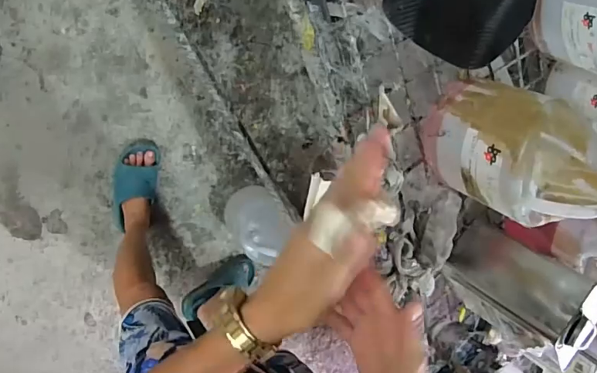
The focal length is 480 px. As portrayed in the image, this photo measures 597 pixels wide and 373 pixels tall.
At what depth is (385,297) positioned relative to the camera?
0.400 meters

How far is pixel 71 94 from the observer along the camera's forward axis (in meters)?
1.042

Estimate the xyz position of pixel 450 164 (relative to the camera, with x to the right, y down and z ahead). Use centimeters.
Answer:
(19.0, -2.4, 57.2)

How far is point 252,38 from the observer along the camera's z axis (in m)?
1.189

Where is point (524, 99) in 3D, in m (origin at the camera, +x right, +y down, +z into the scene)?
(0.257, -0.091, 0.489)

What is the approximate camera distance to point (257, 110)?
127.7cm

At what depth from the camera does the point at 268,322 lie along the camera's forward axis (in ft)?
1.129

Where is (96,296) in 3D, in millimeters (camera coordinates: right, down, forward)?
(-560, 324, 1233)

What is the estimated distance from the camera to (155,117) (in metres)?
1.161

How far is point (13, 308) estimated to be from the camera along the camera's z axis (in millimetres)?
1135

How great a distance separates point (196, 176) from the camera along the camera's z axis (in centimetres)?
125.8

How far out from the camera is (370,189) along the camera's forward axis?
0.334 meters

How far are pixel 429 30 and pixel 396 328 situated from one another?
35.7 cm

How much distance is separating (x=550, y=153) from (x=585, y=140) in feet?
0.142
